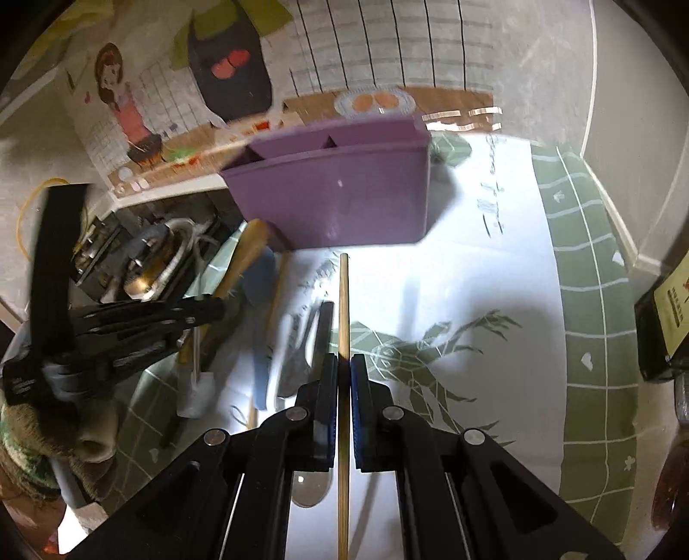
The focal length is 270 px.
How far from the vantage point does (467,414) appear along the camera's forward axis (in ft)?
0.51

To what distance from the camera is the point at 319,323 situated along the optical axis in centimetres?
22.1

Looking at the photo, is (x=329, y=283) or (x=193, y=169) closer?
(x=329, y=283)

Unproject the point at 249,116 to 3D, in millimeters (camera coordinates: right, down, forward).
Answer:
(-163, -308, 366)

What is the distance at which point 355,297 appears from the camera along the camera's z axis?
23.0 centimetres

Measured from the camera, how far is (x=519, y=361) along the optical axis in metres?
0.17

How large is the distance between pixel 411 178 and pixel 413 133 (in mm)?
72

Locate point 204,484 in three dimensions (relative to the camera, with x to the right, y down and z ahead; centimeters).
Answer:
(-3.5, 4.8, 4.7)

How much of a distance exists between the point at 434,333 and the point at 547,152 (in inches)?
11.90

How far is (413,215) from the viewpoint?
8.74 inches

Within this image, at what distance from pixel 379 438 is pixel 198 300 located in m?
0.17

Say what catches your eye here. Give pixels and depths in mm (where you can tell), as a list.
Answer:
- purple divided holder (336, 194): 213 mm
- dark box (668, 310)
- blue spatula (261, 284): 250 mm
- metal spoon (311, 490): 142 mm
- wooden spoon (248, 252): 214 mm
- wooden chopstick (343, 302): 127 mm

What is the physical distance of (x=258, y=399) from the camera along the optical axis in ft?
0.62

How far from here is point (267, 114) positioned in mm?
358

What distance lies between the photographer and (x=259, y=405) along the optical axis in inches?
7.32

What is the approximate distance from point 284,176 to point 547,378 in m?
0.27

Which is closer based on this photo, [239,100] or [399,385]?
[399,385]

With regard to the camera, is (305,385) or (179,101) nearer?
(305,385)
